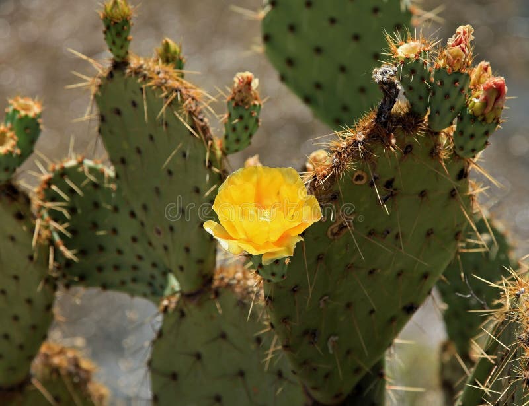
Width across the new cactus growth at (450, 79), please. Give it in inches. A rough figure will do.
1 inch wide.

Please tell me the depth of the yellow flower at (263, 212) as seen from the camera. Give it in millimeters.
That's 672 millimeters.

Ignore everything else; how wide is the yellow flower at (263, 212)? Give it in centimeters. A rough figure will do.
I'd say 7 centimeters.

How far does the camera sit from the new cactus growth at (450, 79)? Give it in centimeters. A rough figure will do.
74 centimeters from the camera.

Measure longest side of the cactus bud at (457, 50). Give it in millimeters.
I'd put the cactus bud at (457, 50) at 33 millimeters.

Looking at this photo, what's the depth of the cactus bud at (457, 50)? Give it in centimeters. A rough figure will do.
Around 73 centimeters.

